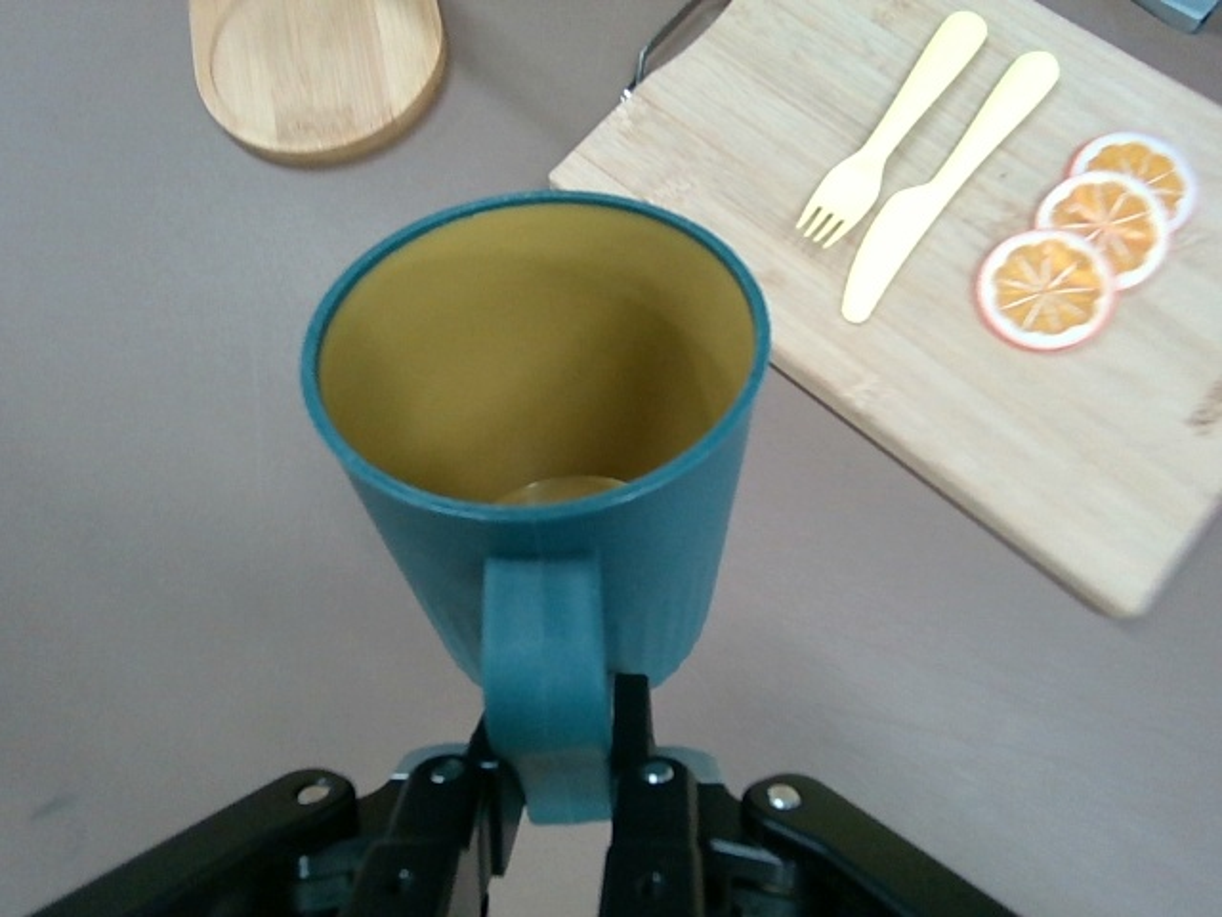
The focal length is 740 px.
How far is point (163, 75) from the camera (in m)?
0.41
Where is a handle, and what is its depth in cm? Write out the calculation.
Position in the image: (548, 650)
Edges: (484, 692), (608, 689)
Span in pixels = √((608 - 484)² + (692 - 689)²) = 124 px
Physical span ≈ 1.8 cm
Depth = focal length · physical span / span in pixels = 740 · 1.8 / 124 = 10.7 cm
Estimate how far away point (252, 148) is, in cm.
39.2
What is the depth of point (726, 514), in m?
0.14
